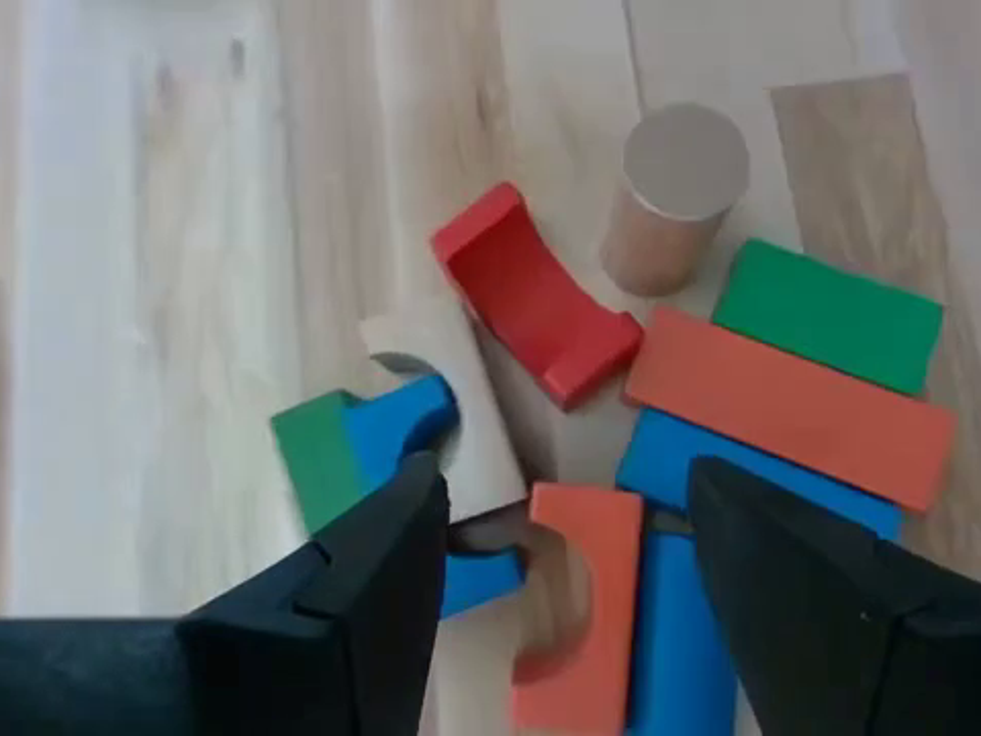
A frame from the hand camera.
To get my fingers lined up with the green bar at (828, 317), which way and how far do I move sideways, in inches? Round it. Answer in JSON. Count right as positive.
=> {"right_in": 3}
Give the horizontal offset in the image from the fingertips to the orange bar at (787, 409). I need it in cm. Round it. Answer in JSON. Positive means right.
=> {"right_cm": 7}
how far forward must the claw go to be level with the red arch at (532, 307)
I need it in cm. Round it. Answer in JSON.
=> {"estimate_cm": 10}
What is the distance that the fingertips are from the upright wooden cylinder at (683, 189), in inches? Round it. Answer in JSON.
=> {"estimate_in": 3}
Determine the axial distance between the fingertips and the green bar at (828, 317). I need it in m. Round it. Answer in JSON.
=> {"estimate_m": 0.09}
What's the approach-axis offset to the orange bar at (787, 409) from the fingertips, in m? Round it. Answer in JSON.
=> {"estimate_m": 0.08}
